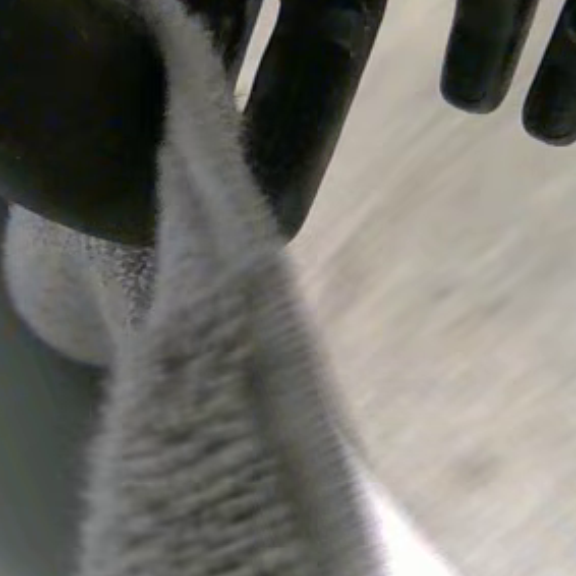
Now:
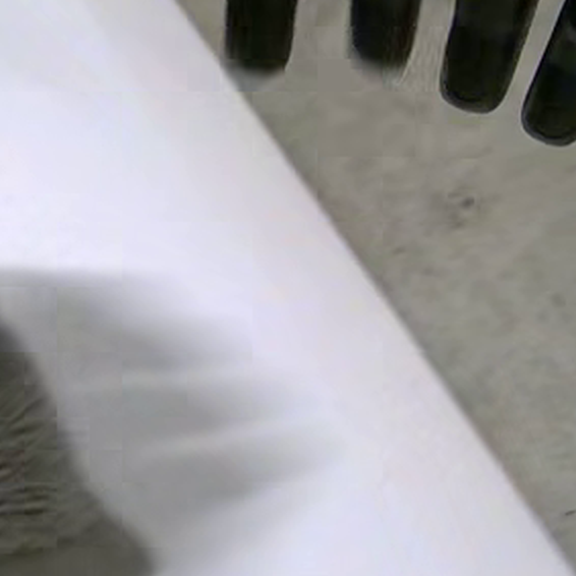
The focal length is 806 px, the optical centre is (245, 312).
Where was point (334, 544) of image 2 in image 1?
out of view
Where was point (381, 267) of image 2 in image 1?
[419, 522]
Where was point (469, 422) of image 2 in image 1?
out of view
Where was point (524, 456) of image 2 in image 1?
out of view
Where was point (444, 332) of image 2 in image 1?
out of view
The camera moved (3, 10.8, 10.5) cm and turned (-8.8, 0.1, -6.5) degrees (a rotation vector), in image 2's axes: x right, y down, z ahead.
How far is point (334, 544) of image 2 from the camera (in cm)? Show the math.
Same point in image 1: out of view, so can't triangulate
Estimated depth ~ 34.9 cm
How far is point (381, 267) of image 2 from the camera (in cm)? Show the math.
Same point in image 1: (419, 522)
Lens distortion: small
Corrected for the turn = (419, 522) rotated by (8.8, -0.1, 6.5) degrees = (395, 412)
Shift in y = 412 - 267 = 145 px
Pixels from centre = 412 - 312 = 100 px
Depth = (focal length * move down - pixels from centre * move ahead) / shift = (806 * 10.8 - 100 * 10.5) / 145 = (8704.8 - 1050) / 145 = 7654.8 / 145 = 52.8 cm
